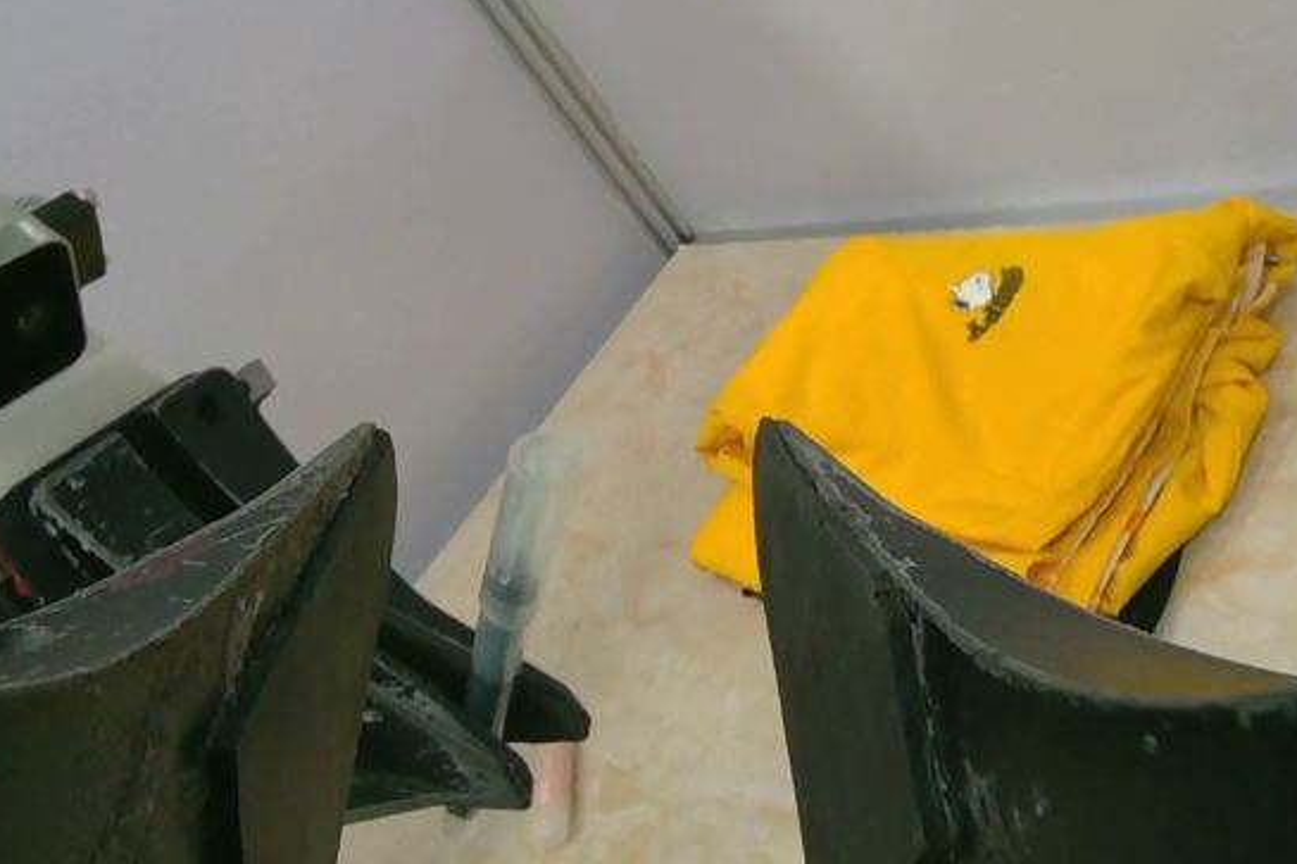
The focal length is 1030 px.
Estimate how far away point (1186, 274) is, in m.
0.506
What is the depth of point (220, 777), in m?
0.077
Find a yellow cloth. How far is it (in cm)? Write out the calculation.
Position in the image: (1019, 370)
Opposite edges: (736, 376), (1265, 411)
Apparent size = sqrt((1265 - 736)**2 + (411 - 376)**2) = 530 px
Real size ~ 28.7 cm
Depth = focal length * real size / apparent size = 1030 * 28.7 / 530 = 55.8 cm
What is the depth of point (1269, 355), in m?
0.510
